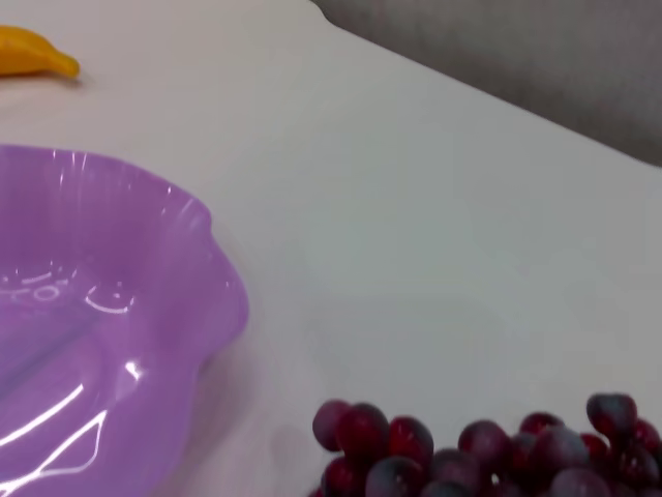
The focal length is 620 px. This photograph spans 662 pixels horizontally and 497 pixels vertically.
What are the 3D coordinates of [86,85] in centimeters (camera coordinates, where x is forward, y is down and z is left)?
(49.1, -12.8, 19.5)

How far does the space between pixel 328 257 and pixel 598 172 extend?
21.5 centimetres

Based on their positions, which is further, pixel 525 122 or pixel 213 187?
pixel 525 122

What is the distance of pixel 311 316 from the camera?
32.9 centimetres

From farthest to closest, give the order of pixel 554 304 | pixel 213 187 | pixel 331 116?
1. pixel 331 116
2. pixel 213 187
3. pixel 554 304

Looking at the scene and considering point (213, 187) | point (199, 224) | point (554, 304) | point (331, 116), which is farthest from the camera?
point (331, 116)

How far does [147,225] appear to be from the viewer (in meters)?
0.31

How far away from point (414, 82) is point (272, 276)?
25.9 centimetres

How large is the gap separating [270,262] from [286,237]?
23 millimetres

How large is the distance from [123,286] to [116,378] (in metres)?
0.05

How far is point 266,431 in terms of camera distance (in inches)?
10.92

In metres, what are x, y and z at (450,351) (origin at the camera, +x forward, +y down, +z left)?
(0.317, 0.051, -0.057)

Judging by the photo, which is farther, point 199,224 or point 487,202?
point 487,202

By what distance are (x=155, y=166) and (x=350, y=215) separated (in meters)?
0.14

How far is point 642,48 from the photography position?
0.44 m

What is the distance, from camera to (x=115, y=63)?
20.50 inches

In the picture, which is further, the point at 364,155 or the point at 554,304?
the point at 364,155

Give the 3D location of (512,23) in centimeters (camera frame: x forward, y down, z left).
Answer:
(49.6, -17.8, -13.7)

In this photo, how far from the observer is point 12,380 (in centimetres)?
28.2

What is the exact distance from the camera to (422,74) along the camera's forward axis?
54.1cm

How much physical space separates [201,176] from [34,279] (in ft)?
0.42

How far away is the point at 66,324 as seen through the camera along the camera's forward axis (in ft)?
1.01

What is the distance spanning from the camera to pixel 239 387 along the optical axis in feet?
0.96
